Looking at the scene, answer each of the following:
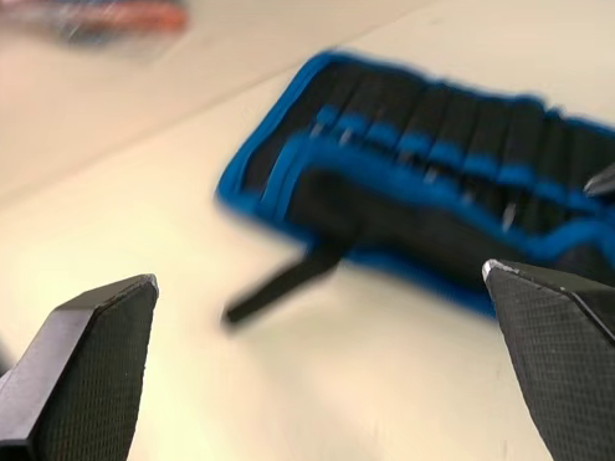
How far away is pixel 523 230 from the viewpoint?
23.8cm

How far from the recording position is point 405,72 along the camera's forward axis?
1.028 feet

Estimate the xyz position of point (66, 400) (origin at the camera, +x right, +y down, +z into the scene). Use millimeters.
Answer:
(-31, 22, 60)

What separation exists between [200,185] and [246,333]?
0.082 metres

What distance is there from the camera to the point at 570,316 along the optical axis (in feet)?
0.251

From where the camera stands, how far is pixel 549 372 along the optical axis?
3.22 inches

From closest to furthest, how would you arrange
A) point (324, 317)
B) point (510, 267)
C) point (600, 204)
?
point (510, 267) < point (324, 317) < point (600, 204)

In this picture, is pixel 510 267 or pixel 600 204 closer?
pixel 510 267

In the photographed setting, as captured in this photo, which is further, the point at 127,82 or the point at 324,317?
the point at 127,82

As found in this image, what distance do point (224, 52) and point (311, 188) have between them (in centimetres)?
15.0

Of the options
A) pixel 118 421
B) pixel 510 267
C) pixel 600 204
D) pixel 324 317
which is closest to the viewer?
pixel 118 421

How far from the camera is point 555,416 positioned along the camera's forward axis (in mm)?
80

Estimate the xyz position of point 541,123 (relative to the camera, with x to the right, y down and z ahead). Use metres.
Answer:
(0.135, -0.062, 0.290)

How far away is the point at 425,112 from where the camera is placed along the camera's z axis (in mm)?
285

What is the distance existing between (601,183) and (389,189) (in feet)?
0.411

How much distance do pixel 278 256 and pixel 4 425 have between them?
0.518 ft

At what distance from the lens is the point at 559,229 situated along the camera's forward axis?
9.57 inches

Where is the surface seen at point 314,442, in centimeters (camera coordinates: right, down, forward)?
(0.2, 7.1, 16.2)

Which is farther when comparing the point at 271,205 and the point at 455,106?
the point at 455,106

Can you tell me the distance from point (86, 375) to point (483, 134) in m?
0.257

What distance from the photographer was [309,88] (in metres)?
0.292

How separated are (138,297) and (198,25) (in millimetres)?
292

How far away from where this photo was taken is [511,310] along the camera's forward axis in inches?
3.76
